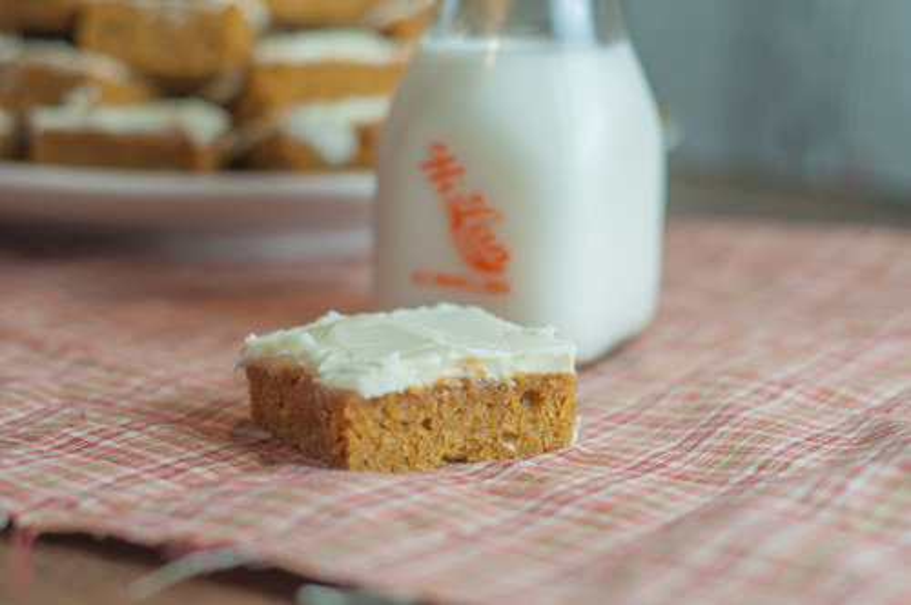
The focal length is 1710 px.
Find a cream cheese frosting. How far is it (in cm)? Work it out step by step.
Pixel: (409, 350)
Endpoints: (241, 350), (573, 347)
Apparent size = √((573 − 241)² + (350 − 347)²) = 332 px
True size ≈ 6.4 cm
Depth = focal length × true size ÷ apparent size = 1710 × 6.4 ÷ 332 = 33.0 cm
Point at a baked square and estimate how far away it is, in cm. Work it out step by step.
Pixel: (414, 389)
Endpoints: (250, 385), (574, 392)
Apparent size = √((574 − 250)² + (392 − 385)²) = 324 px
True size ≈ 6.1 cm
Depth = focal length × true size ÷ apparent size = 1710 × 6.1 ÷ 324 = 32.2 cm
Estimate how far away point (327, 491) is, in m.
0.30
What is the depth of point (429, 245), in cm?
38.6
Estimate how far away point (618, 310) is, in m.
0.40
